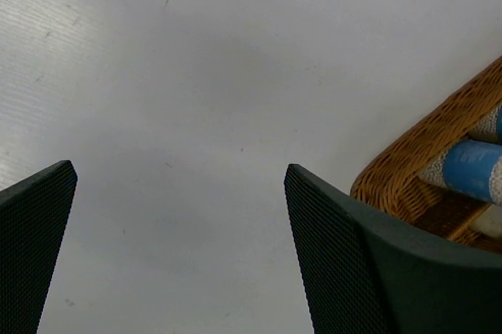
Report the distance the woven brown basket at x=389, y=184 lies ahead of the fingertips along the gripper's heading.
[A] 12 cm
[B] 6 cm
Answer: A
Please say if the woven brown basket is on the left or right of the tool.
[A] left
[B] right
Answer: B
